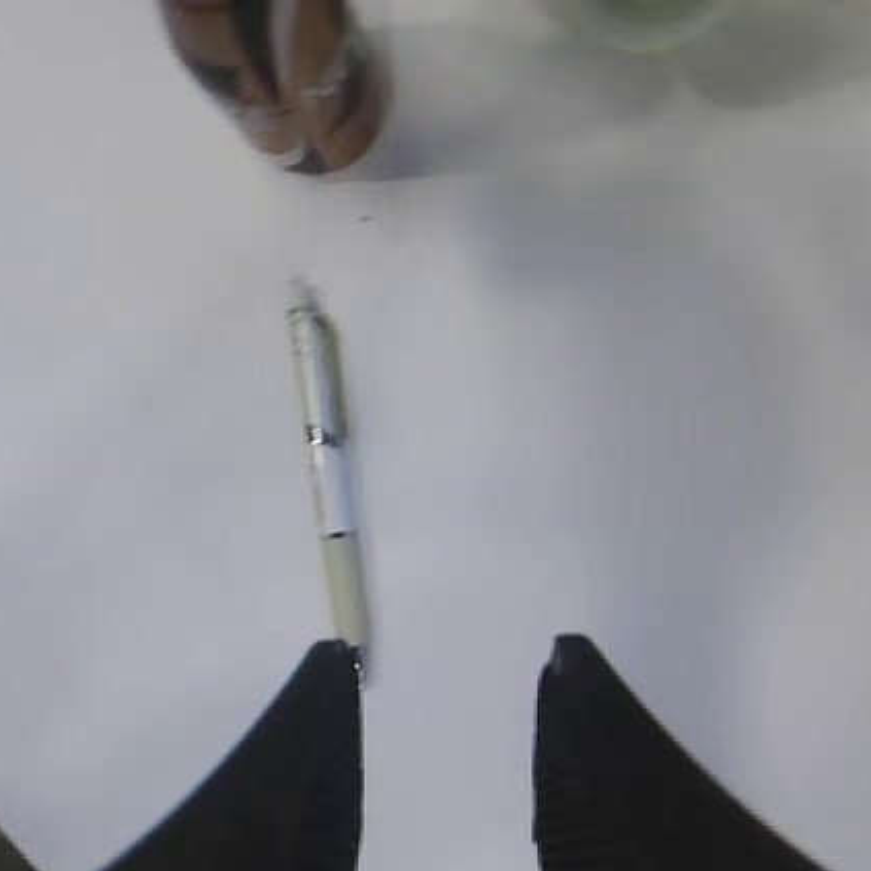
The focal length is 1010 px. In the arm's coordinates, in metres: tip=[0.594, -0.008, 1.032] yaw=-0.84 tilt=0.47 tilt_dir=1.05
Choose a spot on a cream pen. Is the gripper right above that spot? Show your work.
Cream pen: at (328, 484)
Going straight down, the gripper lands at: (533, 535)
Gap right in the image: about -0.074 m
Gap up in the image: about 0.018 m
Image right, in the arm's axes = (cos(yaw), sin(yaw)) = (cos(-0.84), sin(-0.84)) = (0.667, -0.745)
Image up, in the arm's axes = (-sin(yaw), cos(yaw)) = (0.745, 0.667)
Move = gap right * image right + gap up * image up = -0.074 * (0.667, -0.745) + 0.018 * (0.745, 0.667) = (-0.036, 0.067) m
Goal = tip + move = (0.594, -0.008) + (-0.036, 0.067) = (0.558, 0.059) m
Length of the move = sqrt((-0.036)^2 + 0.067^2) = 0.076 m
Lined up (within 0.02 m)? 0.076 >= 0.02, so no
